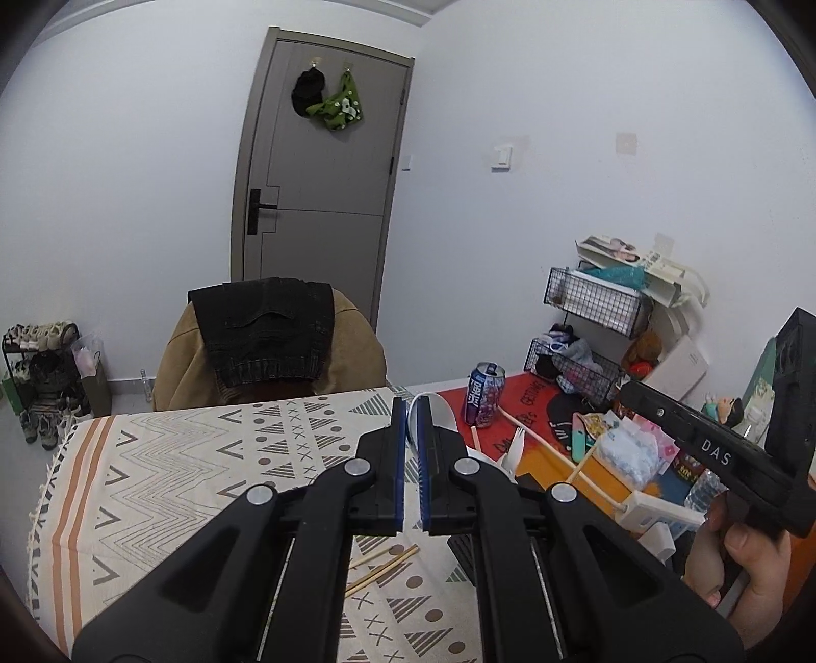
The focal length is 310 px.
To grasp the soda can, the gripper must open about 5.9 cm.
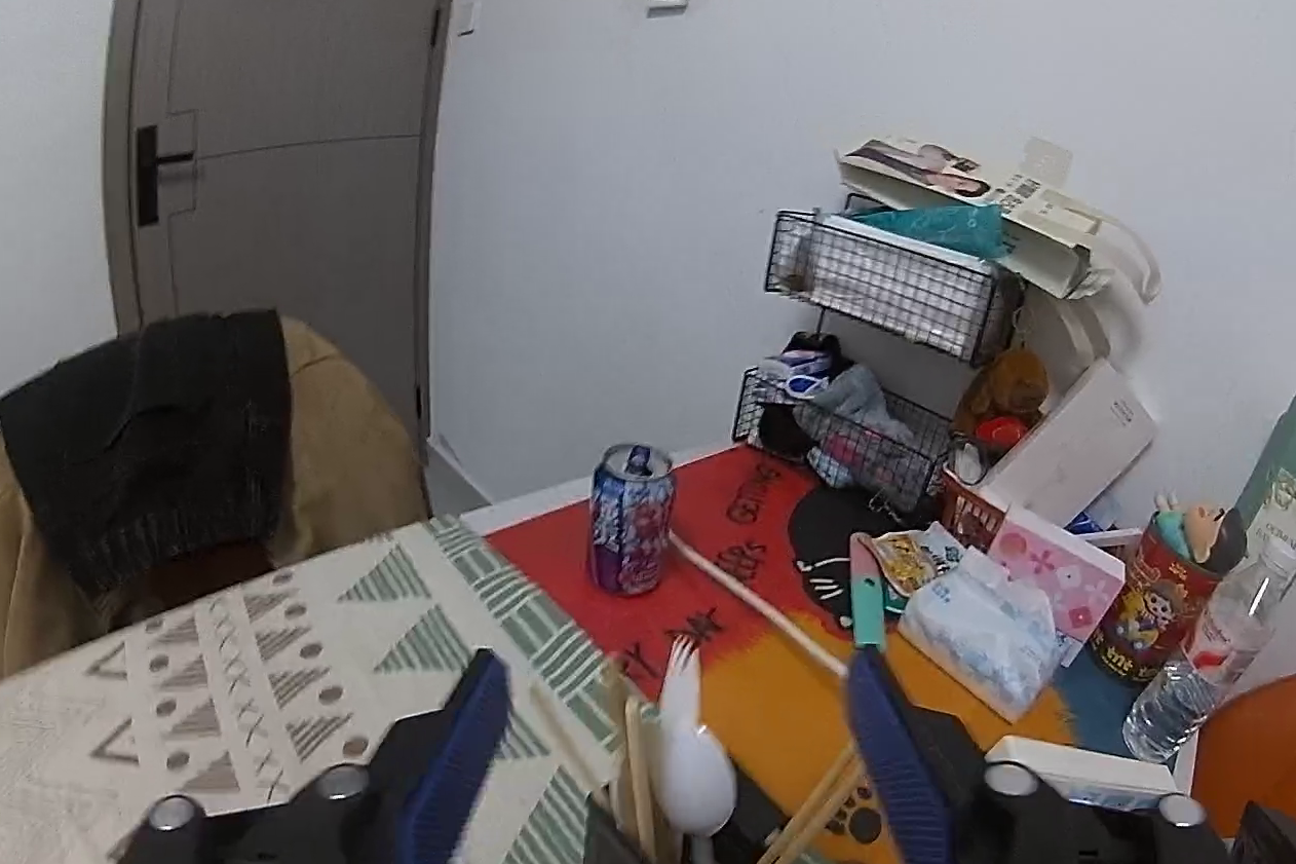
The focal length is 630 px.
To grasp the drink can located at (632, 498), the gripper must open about 6.0 cm.
